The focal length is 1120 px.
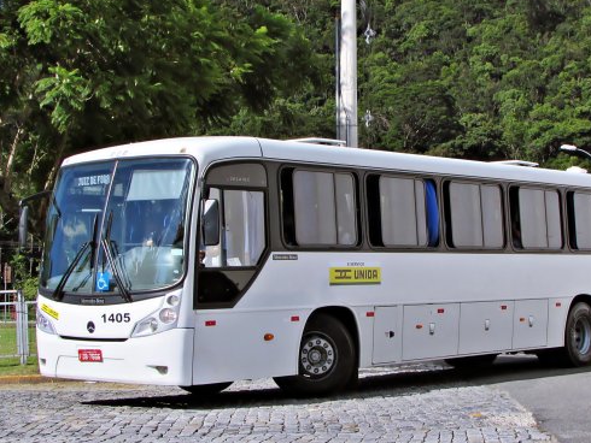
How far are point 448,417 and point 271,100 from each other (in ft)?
37.8

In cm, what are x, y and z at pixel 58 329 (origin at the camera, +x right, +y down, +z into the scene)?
(-268, 122, 1272)

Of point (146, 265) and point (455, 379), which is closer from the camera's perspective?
point (146, 265)

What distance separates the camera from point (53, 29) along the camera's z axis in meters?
15.9

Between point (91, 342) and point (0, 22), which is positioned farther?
point (0, 22)

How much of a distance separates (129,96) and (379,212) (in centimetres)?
441

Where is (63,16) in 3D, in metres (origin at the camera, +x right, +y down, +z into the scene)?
(-3.31, -2.93, 16.03)

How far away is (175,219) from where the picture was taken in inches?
478

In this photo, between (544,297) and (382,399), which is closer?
(382,399)

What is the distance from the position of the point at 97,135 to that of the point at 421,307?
5737 millimetres

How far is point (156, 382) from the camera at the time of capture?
39.0ft

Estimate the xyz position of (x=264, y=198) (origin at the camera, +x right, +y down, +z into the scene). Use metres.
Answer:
(-0.35, -0.27, 12.93)

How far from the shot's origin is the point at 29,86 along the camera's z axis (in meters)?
16.7

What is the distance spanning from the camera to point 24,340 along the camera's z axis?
63.0 ft

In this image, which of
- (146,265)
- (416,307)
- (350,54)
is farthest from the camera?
(350,54)

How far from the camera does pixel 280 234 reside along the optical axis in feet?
42.8

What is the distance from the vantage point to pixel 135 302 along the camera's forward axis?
12019 millimetres

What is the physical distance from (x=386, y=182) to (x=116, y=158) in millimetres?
3710

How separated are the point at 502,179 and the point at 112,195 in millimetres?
6668

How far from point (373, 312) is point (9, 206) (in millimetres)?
7396

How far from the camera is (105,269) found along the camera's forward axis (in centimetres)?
1234

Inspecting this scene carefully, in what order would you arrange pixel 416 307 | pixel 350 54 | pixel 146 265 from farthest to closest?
pixel 350 54, pixel 416 307, pixel 146 265

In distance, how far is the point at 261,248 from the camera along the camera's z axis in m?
12.8
